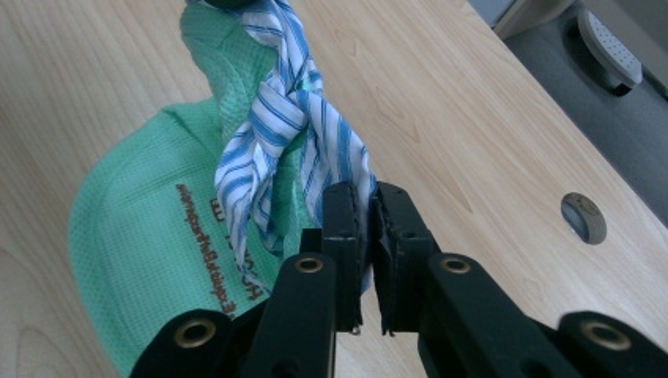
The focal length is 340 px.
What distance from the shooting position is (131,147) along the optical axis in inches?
8.60

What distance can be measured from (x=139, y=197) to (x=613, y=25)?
4.412 feet

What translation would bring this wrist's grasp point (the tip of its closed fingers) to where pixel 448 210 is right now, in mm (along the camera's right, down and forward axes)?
(81, 10, 155)

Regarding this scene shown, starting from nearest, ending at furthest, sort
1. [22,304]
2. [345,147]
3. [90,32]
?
1. [345,147]
2. [22,304]
3. [90,32]

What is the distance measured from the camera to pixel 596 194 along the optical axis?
32.1 centimetres

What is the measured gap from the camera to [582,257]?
0.935 ft

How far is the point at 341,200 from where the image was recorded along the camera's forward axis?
0.084 meters

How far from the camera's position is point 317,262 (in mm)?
67

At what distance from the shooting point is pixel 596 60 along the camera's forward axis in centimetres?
145.8

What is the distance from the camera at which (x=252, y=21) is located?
108mm

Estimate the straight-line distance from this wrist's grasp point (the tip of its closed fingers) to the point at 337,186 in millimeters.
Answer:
24

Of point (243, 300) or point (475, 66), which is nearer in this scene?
point (243, 300)

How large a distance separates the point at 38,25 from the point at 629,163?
1.617 m

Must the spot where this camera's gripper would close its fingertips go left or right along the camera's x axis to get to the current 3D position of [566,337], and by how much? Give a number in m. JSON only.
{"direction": "right", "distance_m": 0.028}

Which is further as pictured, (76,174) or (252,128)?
(76,174)

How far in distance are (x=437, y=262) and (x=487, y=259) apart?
21.6cm

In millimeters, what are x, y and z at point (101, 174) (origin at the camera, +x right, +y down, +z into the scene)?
(-141, -9, 207)

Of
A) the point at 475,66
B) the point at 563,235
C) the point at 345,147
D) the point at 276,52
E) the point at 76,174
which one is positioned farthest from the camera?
the point at 475,66

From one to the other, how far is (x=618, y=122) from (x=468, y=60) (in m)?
1.368

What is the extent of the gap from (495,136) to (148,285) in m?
0.300

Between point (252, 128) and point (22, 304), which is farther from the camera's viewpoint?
point (22, 304)

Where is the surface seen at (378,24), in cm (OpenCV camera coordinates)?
(4.5, -16.1, 33.5)

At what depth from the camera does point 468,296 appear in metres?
0.059

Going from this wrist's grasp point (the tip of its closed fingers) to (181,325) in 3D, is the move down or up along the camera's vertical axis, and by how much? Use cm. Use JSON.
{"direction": "down", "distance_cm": 1.6}

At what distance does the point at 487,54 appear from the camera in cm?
36.3

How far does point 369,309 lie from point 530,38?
157.3 centimetres

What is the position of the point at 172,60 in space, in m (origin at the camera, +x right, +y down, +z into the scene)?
(-0.120, -0.096, 0.255)
